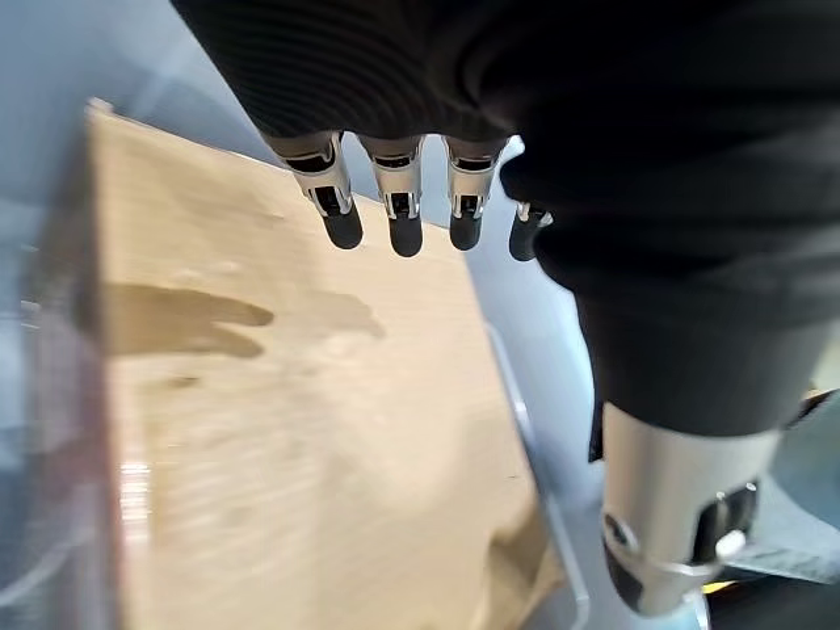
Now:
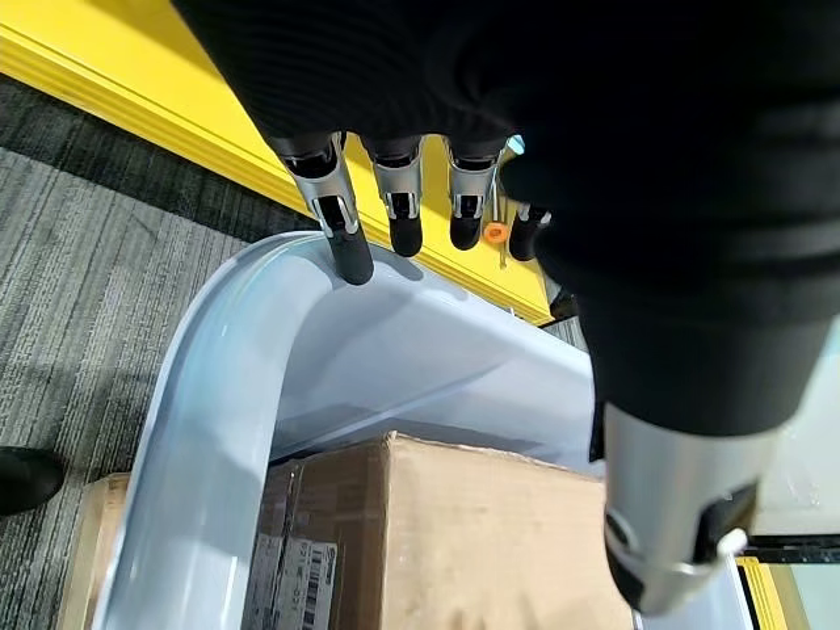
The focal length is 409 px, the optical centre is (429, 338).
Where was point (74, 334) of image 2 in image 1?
out of view
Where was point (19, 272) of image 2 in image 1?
out of view
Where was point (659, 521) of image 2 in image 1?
on the gripper
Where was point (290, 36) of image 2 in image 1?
on the gripper
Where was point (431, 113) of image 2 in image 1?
on the gripper
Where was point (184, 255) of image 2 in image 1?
out of view
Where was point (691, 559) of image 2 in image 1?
on the gripper
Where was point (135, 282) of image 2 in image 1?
out of view
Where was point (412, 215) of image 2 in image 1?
on the gripper
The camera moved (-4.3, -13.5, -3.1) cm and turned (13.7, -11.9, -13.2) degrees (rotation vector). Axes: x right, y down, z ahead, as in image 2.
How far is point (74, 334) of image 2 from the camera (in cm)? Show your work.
Same point in image 1: out of view, so can't triangulate
Depth by eye ≈ 55.8 cm
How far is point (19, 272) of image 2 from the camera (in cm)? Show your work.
Same point in image 1: out of view, so can't triangulate
Depth by eye ≈ 53.5 cm
